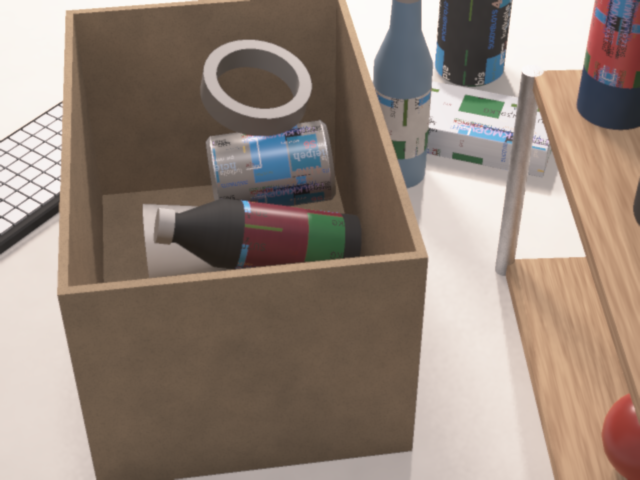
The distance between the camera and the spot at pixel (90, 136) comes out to 1135 millimetres.
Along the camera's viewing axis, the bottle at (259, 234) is 978 millimetres out.
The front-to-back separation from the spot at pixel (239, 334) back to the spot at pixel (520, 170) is 194 millimetres.
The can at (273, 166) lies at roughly 1035 millimetres from the camera.
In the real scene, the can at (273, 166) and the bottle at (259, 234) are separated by 84 millimetres, point to point.
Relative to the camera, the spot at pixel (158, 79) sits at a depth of 1135 millimetres.
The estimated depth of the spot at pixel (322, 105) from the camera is 1184 millimetres.
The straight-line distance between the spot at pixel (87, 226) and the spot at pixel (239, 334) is 224 millimetres.
